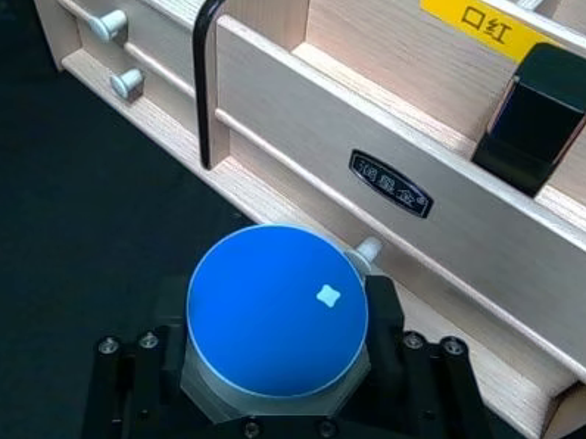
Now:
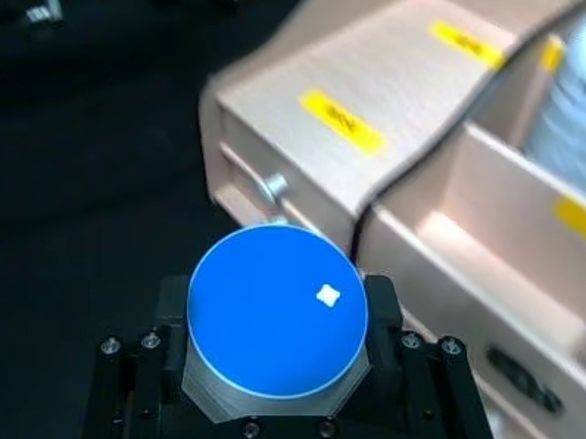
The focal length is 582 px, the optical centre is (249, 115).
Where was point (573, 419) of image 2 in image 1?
[443, 213]
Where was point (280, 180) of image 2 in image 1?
[118, 15]
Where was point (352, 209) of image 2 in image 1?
[193, 24]
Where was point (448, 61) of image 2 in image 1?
out of view
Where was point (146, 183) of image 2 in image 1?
out of view
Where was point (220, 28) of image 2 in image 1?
out of view
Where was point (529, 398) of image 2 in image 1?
[396, 205]
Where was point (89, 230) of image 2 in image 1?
out of view
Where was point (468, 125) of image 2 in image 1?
out of view
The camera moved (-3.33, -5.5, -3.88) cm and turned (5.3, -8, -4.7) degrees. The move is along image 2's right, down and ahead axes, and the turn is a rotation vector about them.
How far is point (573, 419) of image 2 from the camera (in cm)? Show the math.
In image 1: (443, 213)
Lens distortion: small
Corrected for the turn = (443, 213) rotated by (-5.3, 8, 4.7) degrees = (532, 298)
Disparity in y = 298 − 419 = -121 px
Pixels from centre = 298 − 115 = 183 px
Depth = (focal length × move down − pixels from centre × move ahead) / disparity = (582 × (-5.5) − 183 × (-3.88)) / (-121) = (-3201 − (-710.04)) / (-121) = -2490.96 / (-121) = 20.6 cm
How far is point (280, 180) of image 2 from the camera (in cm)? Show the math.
In image 1: (118, 15)
Lens distortion: small
Corrected for the turn = (118, 15) rotated by (-5.3, 8, 4.7) degrees = (208, 64)
Disparity in y = 64 − 180 = -116 px
Pixels from centre = 64 − 115 = -51 px
Depth = (focal length × move down − pixels from centre × move ahead) / disparity = (582 × (-5.5) − (-51) × (-3.88)) / (-116) = (-3201 − 197.88) / (-116) = -3398.88 / (-116) = 29.3 cm
